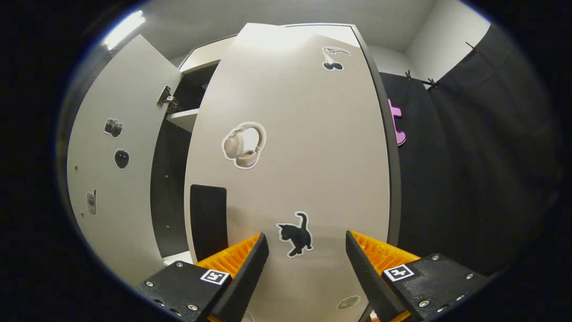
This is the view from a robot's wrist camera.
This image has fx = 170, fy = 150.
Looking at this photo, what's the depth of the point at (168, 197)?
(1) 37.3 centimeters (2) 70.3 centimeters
(1) 37.3 centimeters
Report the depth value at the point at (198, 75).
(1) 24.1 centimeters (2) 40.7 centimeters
(2) 40.7 centimeters
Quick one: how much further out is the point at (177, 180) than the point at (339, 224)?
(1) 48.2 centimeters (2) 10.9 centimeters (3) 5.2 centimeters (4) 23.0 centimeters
(4) 23.0 centimeters
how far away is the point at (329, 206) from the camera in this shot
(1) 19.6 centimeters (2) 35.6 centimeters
(1) 19.6 centimeters
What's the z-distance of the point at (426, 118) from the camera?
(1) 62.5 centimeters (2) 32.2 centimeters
(1) 62.5 centimeters
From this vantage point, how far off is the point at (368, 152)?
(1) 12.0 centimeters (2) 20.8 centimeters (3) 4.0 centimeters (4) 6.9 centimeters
(2) 20.8 centimeters
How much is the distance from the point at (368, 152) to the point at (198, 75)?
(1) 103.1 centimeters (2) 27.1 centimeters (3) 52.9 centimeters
(3) 52.9 centimeters
